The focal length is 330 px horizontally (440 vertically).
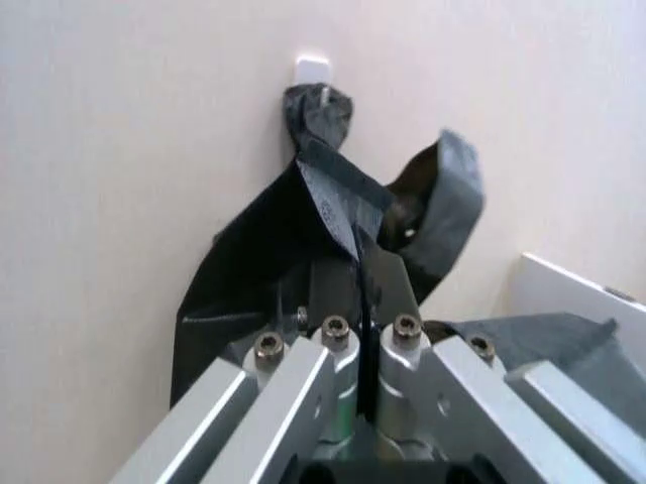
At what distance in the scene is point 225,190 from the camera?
405 mm

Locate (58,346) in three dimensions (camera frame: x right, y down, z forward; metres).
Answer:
(-0.287, 0.084, 0.354)

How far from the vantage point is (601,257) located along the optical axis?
3.288ft

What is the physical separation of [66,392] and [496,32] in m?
0.744

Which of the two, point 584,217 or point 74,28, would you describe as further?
point 584,217

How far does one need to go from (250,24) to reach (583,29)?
0.722m

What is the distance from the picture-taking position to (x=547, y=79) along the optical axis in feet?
2.197

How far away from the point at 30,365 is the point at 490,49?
28.90 inches

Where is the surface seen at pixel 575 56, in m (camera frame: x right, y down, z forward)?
(0.541, -0.298, 0.697)

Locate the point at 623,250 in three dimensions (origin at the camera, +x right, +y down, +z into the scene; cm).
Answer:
(98.5, 1.7, 107.1)

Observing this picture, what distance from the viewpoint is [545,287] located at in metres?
0.718

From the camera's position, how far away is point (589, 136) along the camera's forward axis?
31.53 inches

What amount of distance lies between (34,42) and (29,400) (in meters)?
0.276

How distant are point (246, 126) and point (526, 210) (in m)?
0.653

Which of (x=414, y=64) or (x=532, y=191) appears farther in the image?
(x=532, y=191)

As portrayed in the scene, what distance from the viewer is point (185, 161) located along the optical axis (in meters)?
0.375

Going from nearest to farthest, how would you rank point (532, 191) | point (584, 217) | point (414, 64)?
1. point (414, 64)
2. point (532, 191)
3. point (584, 217)

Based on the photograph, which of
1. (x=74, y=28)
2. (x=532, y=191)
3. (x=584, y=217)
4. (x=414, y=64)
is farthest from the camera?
(x=584, y=217)

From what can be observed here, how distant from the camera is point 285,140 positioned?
0.429 meters

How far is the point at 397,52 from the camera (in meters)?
0.482

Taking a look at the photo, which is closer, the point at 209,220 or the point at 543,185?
the point at 209,220

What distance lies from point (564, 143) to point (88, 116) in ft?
2.976

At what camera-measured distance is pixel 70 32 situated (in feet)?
0.985
